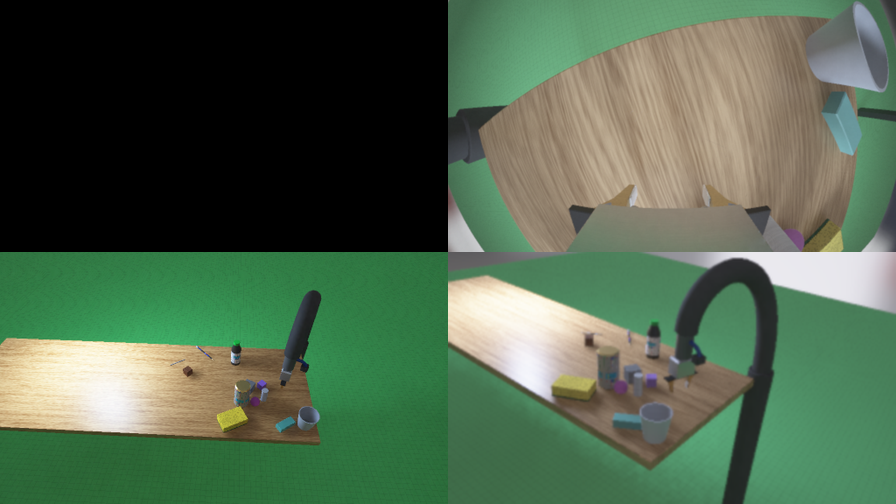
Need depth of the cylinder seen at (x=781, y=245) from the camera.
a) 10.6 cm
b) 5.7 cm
a) 10.6 cm
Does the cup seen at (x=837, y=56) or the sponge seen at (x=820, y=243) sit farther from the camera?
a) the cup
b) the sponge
b) the sponge
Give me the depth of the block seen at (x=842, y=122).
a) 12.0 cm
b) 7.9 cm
a) 12.0 cm
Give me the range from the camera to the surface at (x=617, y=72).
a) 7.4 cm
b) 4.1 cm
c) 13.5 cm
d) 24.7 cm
c) 13.5 cm
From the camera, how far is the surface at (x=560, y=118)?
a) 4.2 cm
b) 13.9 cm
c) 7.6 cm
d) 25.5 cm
b) 13.9 cm
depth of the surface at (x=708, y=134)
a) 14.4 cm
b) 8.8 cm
a) 14.4 cm
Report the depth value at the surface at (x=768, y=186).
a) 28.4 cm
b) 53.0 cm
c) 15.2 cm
c) 15.2 cm
